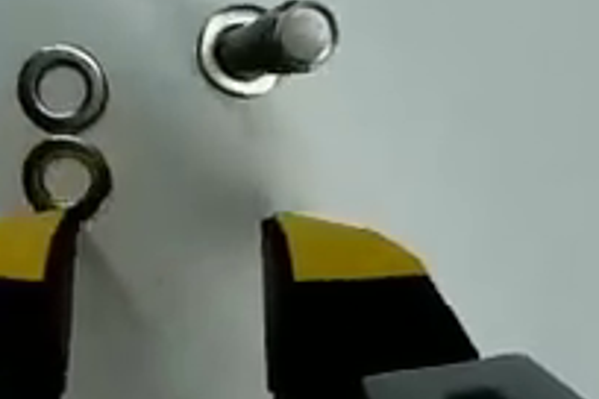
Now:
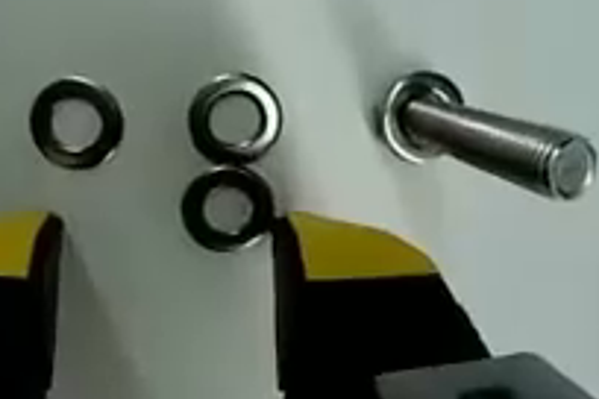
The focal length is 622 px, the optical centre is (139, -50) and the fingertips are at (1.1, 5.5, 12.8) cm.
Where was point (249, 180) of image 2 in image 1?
[83, 147]
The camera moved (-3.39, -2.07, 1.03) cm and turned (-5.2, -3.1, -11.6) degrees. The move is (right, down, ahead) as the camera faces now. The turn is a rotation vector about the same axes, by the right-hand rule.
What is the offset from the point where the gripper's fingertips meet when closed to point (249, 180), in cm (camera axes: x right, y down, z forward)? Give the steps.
In image 1: (83, 147)
Lens distortion: significant, but it mostly cancels in the depth
Corrected for the turn = (83, 147) rotated by (5.2, 3.1, 11.6) degrees = (86, 75)
Parallax in x = 86 - 249 = -163 px
Pixels from centre = 86 - 139 = -53 px
Depth = (focal length · move right - pixels from centre · move ahead) / parallax = (622 · (-3.39) - (-53) · 1.03) / (-163) = (-2108.58 - (-54.59)) / (-163) = -2053.99 / (-163) = 12.6 cm
Right of the camera ≈ 2.4 cm
Down from the camera ≈ 5.0 cm
Offset = (right, down, depth) - fingertips = (2.4, 5.0, 12.6) - (1.1, 5.5, 12.8) = (1.3, -0.5, -0.2) cm
Between the fingers? yes
